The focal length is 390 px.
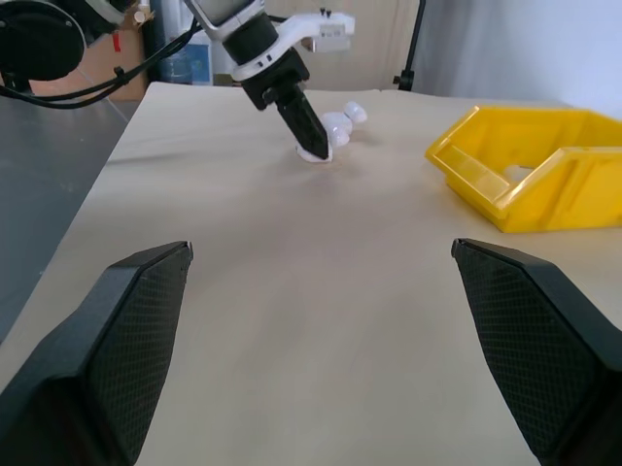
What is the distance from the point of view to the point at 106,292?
0.07 m

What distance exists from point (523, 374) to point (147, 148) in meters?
0.42

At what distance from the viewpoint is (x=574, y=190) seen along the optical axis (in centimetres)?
29.5

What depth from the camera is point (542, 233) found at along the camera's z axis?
12.45 inches

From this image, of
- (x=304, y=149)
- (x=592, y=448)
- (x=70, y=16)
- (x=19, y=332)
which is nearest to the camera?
(x=592, y=448)

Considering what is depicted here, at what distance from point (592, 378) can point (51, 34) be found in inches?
14.11

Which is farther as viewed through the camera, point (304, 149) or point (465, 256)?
point (304, 149)

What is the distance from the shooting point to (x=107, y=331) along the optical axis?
61mm

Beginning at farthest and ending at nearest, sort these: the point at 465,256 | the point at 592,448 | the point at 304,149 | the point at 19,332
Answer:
the point at 304,149, the point at 19,332, the point at 465,256, the point at 592,448

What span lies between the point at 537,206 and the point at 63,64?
0.38m

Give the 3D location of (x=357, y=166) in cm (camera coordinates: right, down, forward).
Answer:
(5.2, -7.2, 40.5)

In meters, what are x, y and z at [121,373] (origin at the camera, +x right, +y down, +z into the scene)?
(-0.031, 0.023, 0.064)

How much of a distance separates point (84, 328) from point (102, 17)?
1.069ft

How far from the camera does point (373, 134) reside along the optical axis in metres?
0.49

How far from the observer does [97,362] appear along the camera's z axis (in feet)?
0.19

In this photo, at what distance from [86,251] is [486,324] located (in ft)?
0.83

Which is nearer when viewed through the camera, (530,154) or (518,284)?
(518,284)

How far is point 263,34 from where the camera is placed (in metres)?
0.32

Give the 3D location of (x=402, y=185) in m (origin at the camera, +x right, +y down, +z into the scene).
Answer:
(0.092, -0.047, 0.373)

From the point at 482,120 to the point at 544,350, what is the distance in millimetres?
347

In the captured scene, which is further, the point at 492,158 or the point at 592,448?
the point at 492,158

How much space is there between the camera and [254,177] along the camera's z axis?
1.216 ft

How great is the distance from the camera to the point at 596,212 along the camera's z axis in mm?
317
